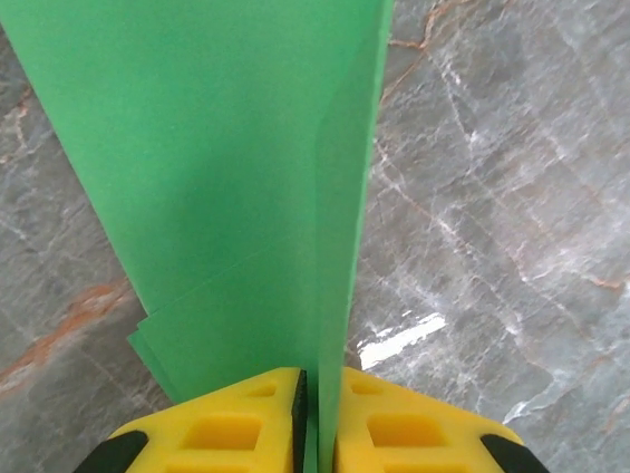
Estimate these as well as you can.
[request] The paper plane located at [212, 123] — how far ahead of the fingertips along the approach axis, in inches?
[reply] 0.6 inches
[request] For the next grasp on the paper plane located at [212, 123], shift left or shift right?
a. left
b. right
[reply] a
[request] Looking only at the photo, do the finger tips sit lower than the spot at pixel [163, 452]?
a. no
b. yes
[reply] a
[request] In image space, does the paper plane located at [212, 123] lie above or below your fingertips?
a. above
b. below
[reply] a
